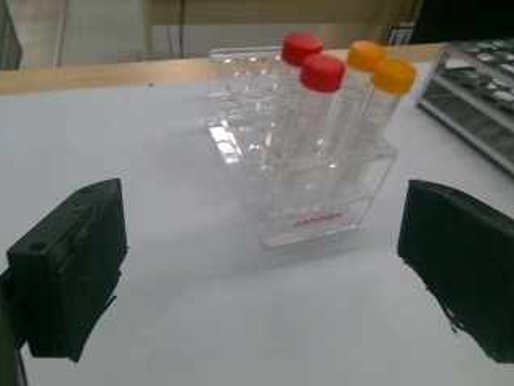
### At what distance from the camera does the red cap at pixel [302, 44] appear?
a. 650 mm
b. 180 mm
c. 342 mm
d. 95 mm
b

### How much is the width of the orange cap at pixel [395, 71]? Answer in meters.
0.019 m

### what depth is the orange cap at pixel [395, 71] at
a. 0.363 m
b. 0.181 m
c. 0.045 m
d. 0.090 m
b

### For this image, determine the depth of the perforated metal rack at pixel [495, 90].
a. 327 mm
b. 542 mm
a

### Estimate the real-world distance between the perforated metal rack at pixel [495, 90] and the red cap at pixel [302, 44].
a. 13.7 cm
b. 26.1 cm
b

